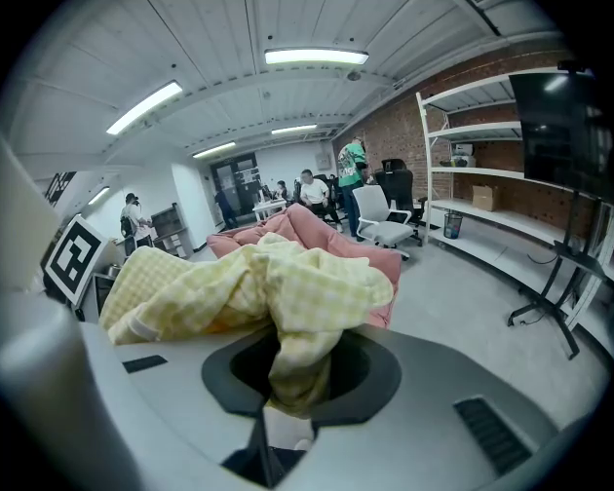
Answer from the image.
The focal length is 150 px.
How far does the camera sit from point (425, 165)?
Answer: 1.90 metres.
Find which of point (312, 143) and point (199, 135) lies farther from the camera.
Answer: Point (312, 143).
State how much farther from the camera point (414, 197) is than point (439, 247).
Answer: 0.81 metres.
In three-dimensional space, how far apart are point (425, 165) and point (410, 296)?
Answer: 2.26 metres.
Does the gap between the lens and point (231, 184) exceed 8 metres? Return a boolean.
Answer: False
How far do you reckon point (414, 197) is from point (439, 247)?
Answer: 1.29 metres.
